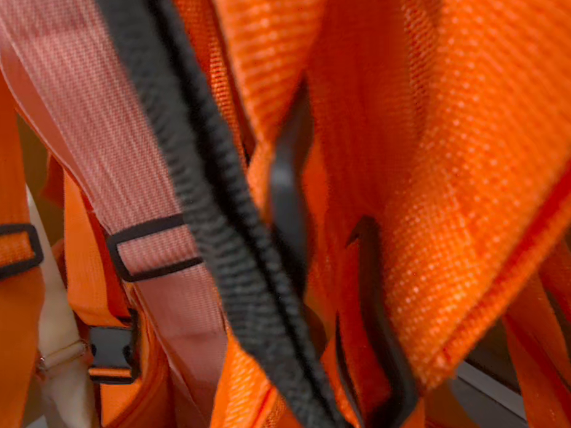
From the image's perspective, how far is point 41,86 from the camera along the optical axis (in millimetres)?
203

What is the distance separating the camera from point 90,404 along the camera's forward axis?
43.4 cm

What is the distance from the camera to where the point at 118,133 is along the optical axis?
8.46 inches

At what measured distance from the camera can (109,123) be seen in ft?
0.696

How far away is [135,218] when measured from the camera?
0.758 feet

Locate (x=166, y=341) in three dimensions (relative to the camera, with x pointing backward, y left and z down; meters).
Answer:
(-0.259, 0.066, 0.071)

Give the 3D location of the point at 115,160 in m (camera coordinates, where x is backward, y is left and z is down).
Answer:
(-0.219, 0.076, -0.023)

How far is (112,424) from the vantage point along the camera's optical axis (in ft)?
0.768

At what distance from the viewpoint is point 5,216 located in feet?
0.743

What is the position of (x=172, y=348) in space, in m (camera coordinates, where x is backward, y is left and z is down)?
(-0.259, 0.063, 0.075)

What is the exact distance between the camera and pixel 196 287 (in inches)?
9.66

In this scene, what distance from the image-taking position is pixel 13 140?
0.241 metres
